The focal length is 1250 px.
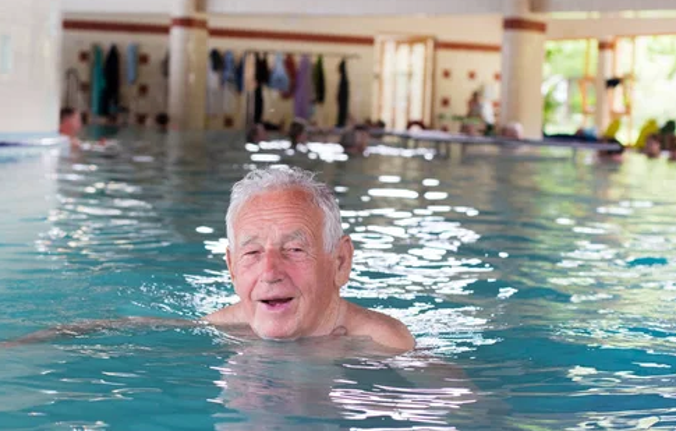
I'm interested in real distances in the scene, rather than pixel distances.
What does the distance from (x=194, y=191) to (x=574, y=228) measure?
137 inches

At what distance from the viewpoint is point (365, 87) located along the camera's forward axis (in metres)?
28.9

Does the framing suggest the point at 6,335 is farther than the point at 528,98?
No

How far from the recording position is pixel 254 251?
11.3ft

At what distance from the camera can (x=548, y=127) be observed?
103 ft

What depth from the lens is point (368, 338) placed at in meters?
3.81

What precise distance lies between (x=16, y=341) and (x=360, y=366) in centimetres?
110

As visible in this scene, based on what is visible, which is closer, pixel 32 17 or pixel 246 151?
pixel 32 17

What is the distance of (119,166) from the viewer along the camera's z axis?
13168 millimetres

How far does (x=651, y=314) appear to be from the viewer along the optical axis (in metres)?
5.06

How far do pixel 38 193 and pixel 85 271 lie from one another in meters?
4.01

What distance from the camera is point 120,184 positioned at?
10829 millimetres

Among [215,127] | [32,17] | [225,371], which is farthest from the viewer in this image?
[215,127]

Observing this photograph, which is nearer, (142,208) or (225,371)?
(225,371)

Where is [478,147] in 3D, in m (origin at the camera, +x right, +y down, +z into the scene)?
(2.22, -1.08, 19.73)

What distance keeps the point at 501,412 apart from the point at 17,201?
632 centimetres

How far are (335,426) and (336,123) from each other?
2558 centimetres

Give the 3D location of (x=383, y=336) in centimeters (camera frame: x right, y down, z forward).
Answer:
(14, 37, 384)

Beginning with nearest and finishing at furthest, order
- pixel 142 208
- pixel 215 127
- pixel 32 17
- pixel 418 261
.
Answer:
pixel 418 261 < pixel 142 208 < pixel 32 17 < pixel 215 127

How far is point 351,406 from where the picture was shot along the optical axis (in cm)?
321

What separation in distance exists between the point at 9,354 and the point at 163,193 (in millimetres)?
6530

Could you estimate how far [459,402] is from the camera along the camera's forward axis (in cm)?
334

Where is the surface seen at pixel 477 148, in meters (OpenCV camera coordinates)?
(2.15, -1.03, 19.26)
